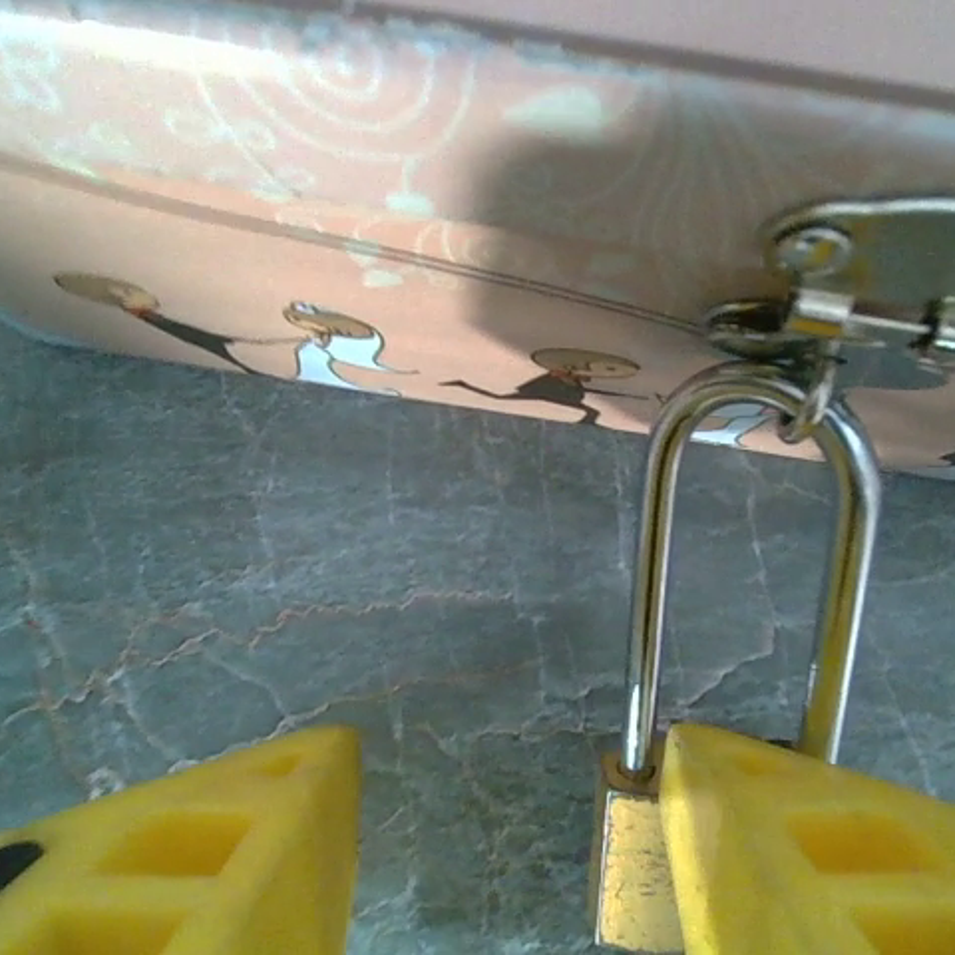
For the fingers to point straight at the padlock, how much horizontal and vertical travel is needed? 0.6 inches right, 0.7 inches down
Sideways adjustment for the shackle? 0.9 inches right
